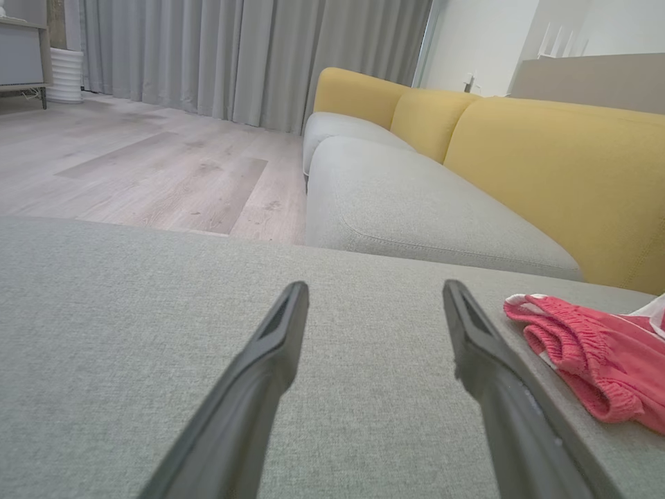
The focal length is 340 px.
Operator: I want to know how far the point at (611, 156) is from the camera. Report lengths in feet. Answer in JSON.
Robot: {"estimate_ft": 2.3}
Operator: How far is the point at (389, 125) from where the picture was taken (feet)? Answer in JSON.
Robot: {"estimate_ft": 8.8}
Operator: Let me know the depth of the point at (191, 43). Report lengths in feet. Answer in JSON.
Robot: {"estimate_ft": 10.5}
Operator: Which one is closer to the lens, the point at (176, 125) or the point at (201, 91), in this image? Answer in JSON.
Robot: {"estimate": "point at (176, 125)"}
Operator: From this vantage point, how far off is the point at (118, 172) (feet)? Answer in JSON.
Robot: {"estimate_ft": 5.2}
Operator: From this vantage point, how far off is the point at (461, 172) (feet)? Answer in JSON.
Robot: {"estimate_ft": 4.6}
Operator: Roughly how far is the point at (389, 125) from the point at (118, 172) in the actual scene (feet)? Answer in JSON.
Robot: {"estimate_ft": 6.1}
